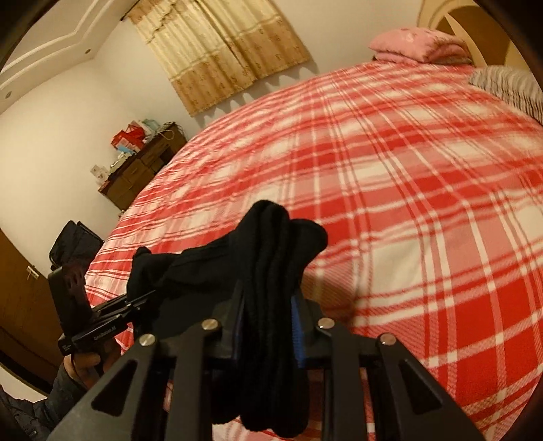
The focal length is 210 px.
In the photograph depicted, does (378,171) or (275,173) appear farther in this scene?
(275,173)

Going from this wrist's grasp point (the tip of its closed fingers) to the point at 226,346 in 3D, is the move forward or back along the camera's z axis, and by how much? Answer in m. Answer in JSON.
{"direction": "back", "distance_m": 0.061}

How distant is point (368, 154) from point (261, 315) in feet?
0.967

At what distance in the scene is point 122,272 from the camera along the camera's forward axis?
0.441 meters

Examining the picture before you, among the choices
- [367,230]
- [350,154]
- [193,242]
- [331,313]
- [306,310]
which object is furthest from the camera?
[193,242]

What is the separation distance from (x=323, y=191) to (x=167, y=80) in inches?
107.32

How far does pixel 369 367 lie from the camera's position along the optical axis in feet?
0.205

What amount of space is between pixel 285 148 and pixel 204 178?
0.816 ft

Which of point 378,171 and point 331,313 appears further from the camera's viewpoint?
point 378,171

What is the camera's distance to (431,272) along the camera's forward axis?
12.4cm

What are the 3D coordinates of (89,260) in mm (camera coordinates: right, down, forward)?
(-1691, 268, 1462)

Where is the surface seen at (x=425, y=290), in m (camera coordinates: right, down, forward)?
(0.121, 0.044, 0.119)

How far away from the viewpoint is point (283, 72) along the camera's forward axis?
168.2 centimetres

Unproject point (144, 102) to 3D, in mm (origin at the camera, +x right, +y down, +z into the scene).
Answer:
(-1668, -1777, 2093)

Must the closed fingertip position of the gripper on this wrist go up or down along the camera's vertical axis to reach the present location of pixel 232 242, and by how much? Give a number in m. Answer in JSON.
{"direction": "up", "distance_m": 0.030}

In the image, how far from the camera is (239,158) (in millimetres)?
522

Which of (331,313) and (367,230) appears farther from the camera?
(367,230)

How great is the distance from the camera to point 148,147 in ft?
6.423

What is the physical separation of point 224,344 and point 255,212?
8.2 cm

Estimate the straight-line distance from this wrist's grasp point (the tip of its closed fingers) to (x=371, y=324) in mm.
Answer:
86

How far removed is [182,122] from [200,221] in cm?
256.9

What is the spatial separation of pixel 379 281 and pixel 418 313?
4.6 cm

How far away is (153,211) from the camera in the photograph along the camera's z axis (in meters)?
0.618

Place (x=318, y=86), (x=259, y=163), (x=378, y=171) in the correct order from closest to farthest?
1. (x=378, y=171)
2. (x=259, y=163)
3. (x=318, y=86)

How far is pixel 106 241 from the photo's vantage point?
67.2cm

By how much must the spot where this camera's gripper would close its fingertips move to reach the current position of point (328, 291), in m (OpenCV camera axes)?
(0.055, 0.016, 0.045)

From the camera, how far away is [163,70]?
1734 mm
